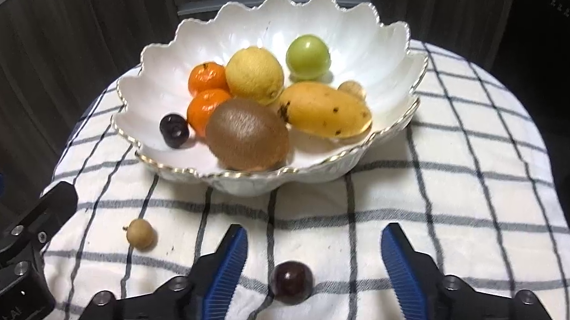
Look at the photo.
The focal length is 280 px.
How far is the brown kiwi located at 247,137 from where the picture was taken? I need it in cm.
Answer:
around 18.7 centimeters
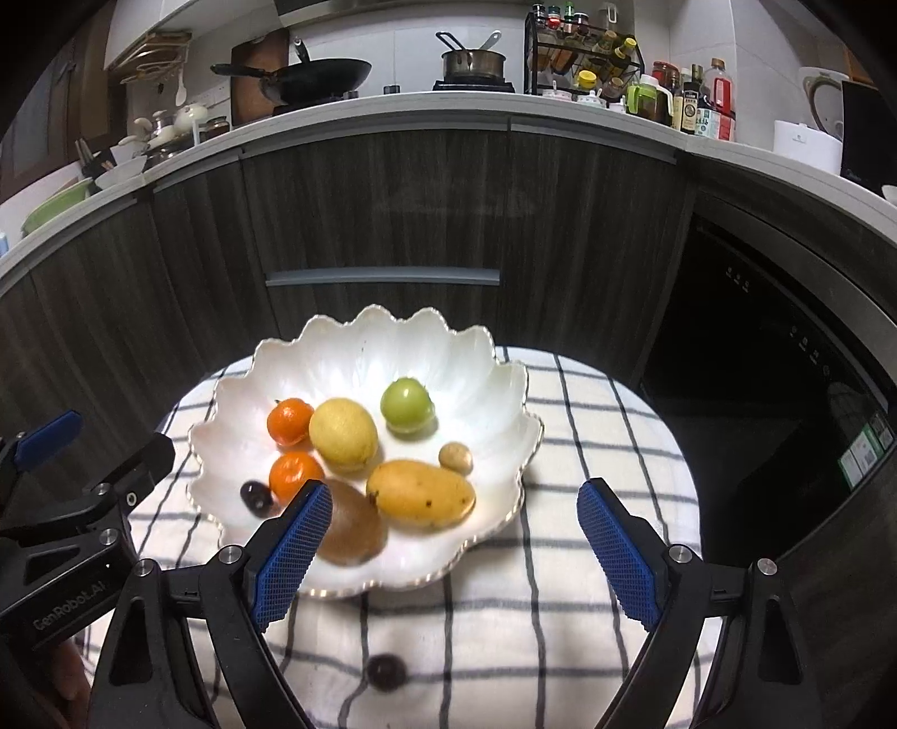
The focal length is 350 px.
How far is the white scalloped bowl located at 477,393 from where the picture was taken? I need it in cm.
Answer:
around 31.8 centimeters
